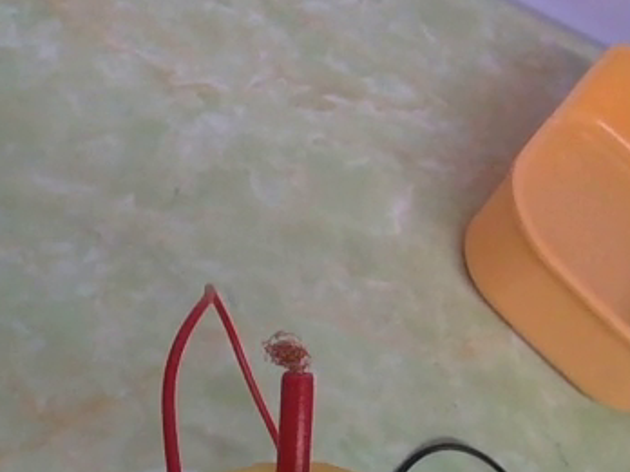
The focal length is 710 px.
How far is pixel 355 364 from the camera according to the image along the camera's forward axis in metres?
0.346

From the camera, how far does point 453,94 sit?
488mm

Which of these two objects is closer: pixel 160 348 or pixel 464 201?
pixel 160 348

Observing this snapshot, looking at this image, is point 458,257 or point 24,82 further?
point 458,257

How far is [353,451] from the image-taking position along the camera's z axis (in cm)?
32.4

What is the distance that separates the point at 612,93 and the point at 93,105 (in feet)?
1.177

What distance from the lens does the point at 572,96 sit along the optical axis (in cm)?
42.3

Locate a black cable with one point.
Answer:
(491,460)

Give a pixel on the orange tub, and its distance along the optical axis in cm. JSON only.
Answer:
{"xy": [625, 236], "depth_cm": 48.4}

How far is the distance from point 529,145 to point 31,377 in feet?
0.887

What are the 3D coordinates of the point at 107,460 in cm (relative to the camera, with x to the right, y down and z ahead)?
(-8.1, 8.8, 27.5)

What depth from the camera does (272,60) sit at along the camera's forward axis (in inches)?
16.97

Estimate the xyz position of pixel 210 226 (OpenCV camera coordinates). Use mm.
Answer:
(-52, -5, 351)

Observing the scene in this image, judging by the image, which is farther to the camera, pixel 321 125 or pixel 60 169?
pixel 321 125

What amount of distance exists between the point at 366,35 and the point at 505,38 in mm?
134

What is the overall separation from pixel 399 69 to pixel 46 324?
0.957 feet

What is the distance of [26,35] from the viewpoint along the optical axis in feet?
1.186

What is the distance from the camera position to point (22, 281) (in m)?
0.297

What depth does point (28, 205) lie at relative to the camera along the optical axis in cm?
31.5
